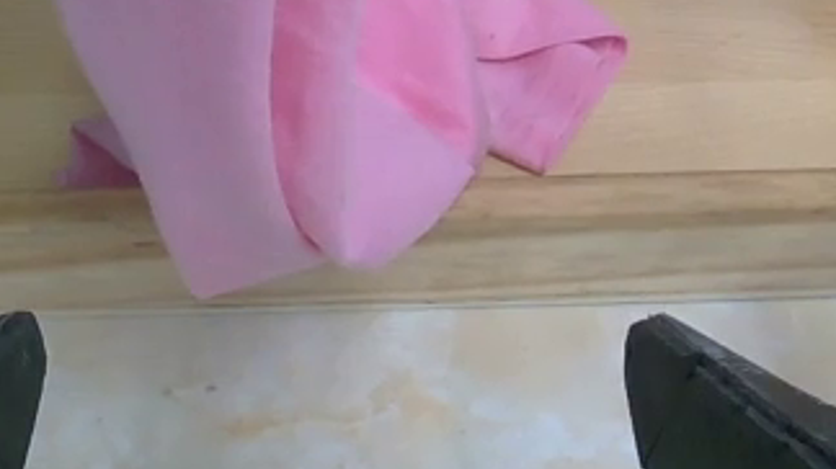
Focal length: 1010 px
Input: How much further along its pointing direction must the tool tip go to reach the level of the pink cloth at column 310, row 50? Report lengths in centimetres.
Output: 6.8 centimeters
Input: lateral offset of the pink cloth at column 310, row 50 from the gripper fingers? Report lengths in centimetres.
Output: left by 0.5 centimeters
